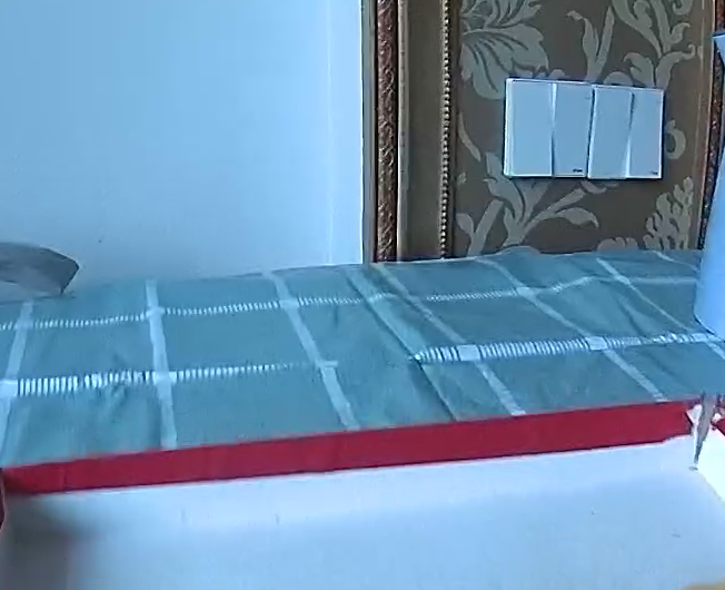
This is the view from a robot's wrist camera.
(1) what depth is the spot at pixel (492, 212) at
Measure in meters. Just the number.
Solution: 0.751
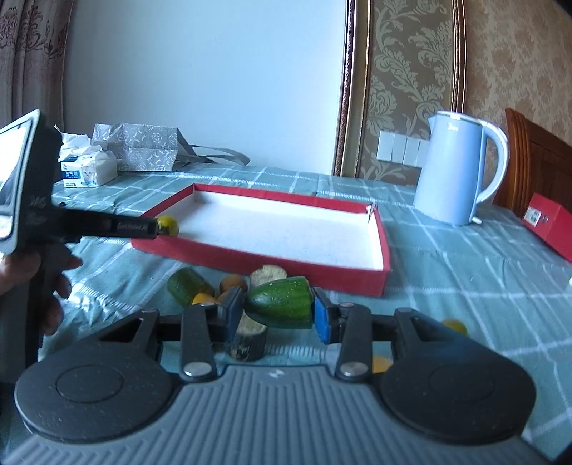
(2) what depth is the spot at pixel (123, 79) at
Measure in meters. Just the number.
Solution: 0.824
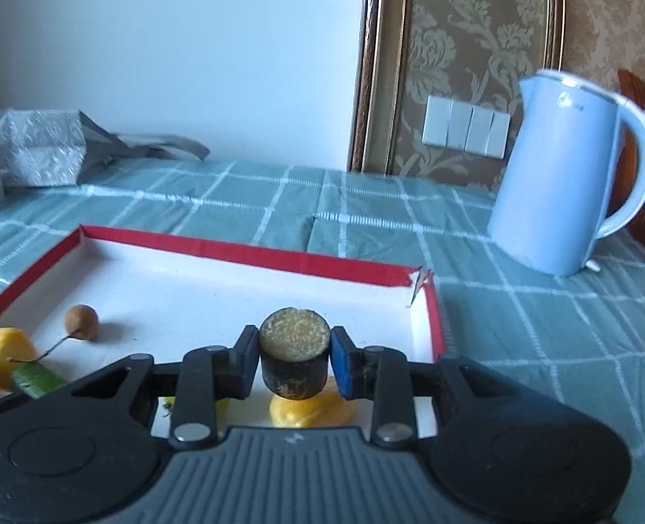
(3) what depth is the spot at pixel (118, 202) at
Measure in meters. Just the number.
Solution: 0.389
